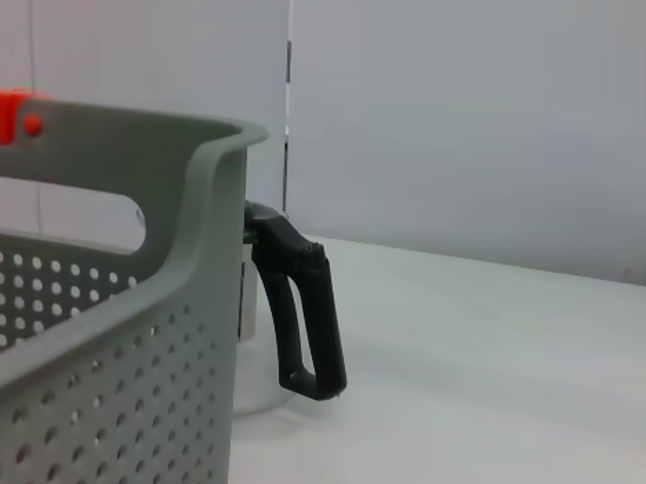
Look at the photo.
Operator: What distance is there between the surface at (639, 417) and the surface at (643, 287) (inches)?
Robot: I get 11.7 in.
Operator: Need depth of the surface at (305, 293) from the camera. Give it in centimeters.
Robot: That's 47.9 cm.
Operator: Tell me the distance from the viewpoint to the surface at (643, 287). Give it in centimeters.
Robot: Around 81.1 cm.
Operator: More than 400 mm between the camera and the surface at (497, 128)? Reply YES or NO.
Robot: YES
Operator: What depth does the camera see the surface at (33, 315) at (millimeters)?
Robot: The depth is 394 mm.
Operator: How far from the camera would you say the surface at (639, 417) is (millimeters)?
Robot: The camera is 542 mm from the surface at (639, 417).
